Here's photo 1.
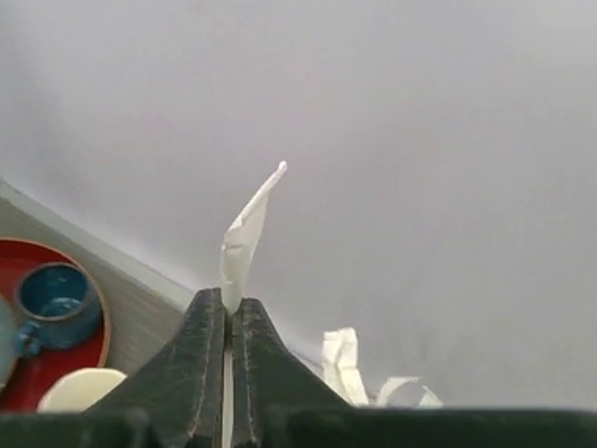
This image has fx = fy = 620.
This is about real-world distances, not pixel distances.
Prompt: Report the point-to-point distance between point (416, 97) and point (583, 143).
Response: approx 10.6 cm

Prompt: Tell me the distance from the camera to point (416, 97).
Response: The camera is 42.5 cm from point (416, 97).

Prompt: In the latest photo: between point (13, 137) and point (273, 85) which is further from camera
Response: Point (13, 137), it's more distant.

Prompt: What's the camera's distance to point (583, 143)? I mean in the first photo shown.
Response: The depth is 38.4 cm.

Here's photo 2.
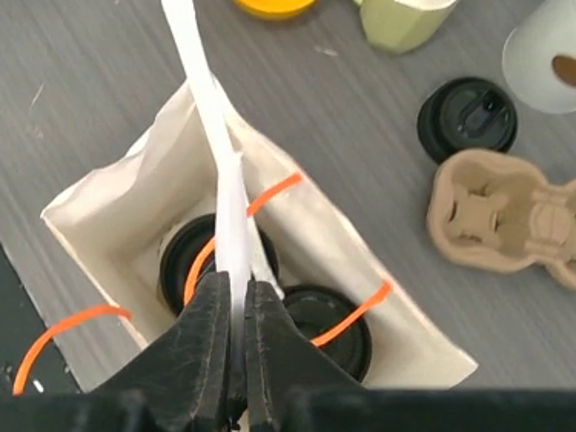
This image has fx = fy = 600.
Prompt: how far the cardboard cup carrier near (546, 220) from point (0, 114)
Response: It comes to 52.4 cm.

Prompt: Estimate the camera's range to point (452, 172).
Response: That's 55.5 cm.

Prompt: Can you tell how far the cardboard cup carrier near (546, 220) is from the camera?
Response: Roughly 55.1 cm.

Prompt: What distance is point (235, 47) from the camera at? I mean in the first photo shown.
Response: 47.8 cm.

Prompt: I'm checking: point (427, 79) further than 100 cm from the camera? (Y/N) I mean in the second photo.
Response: N

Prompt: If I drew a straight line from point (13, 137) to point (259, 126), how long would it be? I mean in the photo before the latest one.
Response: Estimated: 40.1 cm.

